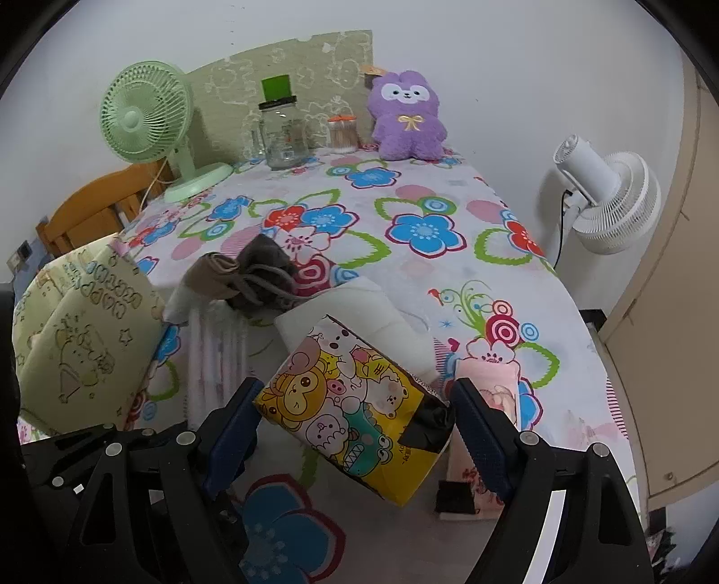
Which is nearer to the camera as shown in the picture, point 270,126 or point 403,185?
point 403,185

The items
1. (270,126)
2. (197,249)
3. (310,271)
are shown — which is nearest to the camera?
(310,271)

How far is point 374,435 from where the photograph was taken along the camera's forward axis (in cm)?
9.2

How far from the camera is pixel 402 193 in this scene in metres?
0.333

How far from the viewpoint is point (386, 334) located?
0.153 metres

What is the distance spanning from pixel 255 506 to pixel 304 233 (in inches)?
9.96

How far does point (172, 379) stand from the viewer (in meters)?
0.171

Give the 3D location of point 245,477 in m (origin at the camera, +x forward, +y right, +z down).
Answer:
(0.124, -0.062, 0.094)

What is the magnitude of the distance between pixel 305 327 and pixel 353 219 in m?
0.169

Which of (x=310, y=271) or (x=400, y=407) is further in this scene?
(x=310, y=271)

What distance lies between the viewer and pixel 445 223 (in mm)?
277

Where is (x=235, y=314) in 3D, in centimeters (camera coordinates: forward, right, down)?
(20.1, -9.5, 0.5)

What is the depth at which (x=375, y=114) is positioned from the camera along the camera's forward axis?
1.405ft

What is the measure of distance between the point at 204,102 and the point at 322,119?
0.991 ft

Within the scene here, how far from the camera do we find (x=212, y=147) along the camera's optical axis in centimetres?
53.6

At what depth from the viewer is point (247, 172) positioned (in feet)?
1.621
